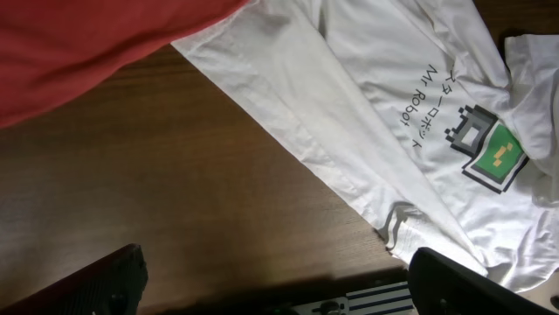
Compared with the fingertips, the red T-shirt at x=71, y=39 sits off to the side by 8.6 inches left.
The approach-axis offset between the TCP and the red T-shirt is 9.7 inches.
In the camera picture, the jaws need to travel toward the red T-shirt by going up.
